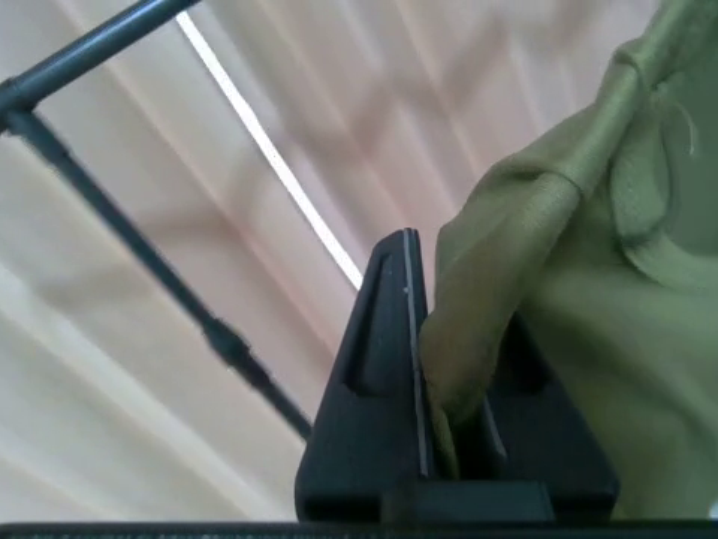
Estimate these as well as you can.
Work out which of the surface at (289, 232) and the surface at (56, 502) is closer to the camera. the surface at (289, 232)
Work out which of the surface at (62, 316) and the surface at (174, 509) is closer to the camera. the surface at (62, 316)
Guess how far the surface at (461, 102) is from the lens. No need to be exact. about 71 cm
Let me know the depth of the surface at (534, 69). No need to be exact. about 70 cm
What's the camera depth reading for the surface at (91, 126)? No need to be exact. about 66 cm
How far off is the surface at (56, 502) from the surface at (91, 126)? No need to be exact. about 68 cm
